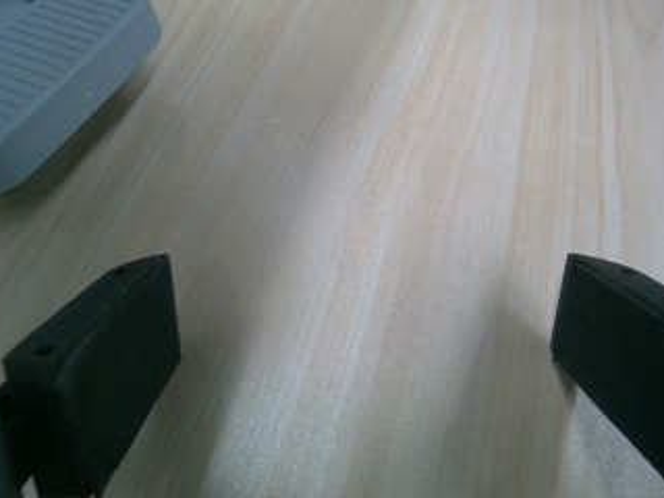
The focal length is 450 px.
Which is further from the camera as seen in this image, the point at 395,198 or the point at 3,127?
the point at 395,198

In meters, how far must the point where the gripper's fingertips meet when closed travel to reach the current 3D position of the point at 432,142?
0.048

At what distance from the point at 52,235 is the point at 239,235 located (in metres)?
0.048

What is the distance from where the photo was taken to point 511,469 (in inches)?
3.58

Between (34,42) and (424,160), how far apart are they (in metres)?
0.101

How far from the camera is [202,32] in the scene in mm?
151

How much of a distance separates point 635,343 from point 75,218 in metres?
0.124

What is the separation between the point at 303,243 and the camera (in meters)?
0.114

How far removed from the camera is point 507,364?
0.331 ft

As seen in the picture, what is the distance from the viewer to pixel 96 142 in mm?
127

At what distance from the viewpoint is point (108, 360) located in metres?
0.064

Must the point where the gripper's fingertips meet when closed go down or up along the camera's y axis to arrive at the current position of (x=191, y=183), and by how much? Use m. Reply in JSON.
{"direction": "up", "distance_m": 0.025}

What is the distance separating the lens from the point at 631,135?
0.135m

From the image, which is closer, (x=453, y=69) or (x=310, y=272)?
(x=310, y=272)

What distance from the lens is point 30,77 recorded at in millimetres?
95

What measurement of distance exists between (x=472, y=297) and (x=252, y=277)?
0.053 meters

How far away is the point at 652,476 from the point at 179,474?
95 millimetres

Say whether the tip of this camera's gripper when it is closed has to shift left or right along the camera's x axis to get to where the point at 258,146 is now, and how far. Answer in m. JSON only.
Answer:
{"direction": "left", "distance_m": 0.028}

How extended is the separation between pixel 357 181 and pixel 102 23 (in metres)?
0.072

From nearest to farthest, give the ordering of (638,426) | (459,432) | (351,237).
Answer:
(638,426)
(459,432)
(351,237)

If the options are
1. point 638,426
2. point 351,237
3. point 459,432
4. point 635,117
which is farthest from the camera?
point 635,117

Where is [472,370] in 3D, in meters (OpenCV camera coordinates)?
(0.031, 0.027, 0.100)

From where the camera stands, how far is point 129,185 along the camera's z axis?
0.120 m

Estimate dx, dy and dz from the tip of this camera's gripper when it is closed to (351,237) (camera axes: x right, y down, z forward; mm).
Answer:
(-2, -10, 1)

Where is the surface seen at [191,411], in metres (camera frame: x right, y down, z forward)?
(-0.030, 0.034, 0.094)

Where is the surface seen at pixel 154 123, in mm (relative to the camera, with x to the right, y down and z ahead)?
(-52, -37, 131)

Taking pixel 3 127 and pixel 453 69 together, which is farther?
pixel 453 69
